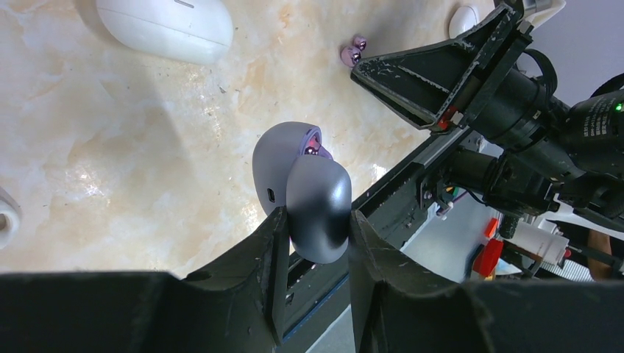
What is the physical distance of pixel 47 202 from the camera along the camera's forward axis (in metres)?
0.166

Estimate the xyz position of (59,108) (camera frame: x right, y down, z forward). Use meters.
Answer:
(-0.128, -0.034, 0.156)

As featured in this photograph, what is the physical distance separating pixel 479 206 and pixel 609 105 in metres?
0.574

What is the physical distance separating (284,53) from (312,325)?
0.310m

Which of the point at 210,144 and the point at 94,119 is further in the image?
the point at 210,144

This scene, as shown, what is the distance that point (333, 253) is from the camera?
0.138m

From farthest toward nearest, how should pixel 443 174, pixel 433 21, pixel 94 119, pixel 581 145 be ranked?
pixel 443 174
pixel 433 21
pixel 581 145
pixel 94 119

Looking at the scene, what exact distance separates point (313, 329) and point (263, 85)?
0.301 meters

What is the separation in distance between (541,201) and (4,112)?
0.508 meters

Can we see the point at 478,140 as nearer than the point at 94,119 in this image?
No

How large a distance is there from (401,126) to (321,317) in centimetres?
25.6

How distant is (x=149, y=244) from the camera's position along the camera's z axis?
21.3cm

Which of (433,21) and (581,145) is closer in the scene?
(581,145)

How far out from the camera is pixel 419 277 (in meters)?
0.073

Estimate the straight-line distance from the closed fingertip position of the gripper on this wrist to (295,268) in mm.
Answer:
203

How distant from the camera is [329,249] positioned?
0.441 feet

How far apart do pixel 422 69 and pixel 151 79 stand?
195 mm

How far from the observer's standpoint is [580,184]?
274 millimetres

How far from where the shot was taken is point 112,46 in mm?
163

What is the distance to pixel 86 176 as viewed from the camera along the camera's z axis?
0.174 meters

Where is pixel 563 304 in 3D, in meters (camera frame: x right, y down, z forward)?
(0.025, 0.013, 0.032)

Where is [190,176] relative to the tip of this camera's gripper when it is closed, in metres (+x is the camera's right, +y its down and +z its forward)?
(-0.087, -0.019, 0.069)

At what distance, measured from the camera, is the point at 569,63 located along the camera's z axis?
591 millimetres

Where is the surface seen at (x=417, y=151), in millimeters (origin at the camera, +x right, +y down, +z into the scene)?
(139, -35, 441)

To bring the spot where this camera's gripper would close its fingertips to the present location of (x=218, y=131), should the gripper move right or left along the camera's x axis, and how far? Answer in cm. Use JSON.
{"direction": "left", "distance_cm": 6.8}

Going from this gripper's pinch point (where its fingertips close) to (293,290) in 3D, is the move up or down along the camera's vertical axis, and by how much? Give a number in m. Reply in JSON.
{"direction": "down", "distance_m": 0.103}

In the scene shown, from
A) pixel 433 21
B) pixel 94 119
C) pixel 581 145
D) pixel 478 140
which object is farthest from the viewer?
pixel 478 140
